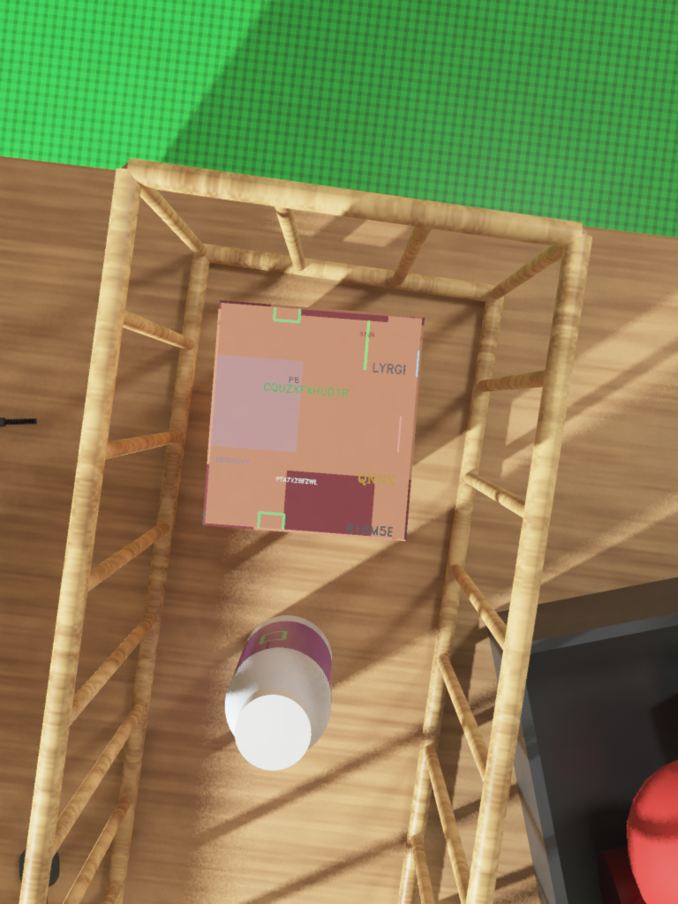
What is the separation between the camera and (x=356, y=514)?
0.350 metres

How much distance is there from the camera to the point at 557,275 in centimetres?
57.0

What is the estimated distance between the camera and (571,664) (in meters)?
0.575

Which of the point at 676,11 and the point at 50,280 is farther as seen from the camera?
the point at 676,11

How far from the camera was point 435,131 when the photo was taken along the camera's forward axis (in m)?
1.398

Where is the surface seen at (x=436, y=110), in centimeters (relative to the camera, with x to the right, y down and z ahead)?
(11.9, -41.6, 139.7)

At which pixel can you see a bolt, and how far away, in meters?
(17,421), 0.570 meters

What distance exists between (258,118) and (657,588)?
3.264 feet

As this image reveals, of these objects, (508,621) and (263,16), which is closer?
(508,621)

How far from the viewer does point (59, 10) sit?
1.392 meters

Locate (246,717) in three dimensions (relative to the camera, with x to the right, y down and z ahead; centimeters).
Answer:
(-3.6, 10.4, 45.0)

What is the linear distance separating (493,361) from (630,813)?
0.218 metres

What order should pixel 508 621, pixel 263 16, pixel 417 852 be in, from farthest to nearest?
pixel 263 16 > pixel 417 852 > pixel 508 621

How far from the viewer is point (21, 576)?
1.891 ft

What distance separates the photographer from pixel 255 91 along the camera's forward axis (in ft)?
4.580

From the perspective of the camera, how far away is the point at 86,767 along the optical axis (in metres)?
0.580

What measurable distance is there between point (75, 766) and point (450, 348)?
0.283 m

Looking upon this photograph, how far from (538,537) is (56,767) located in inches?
6.82
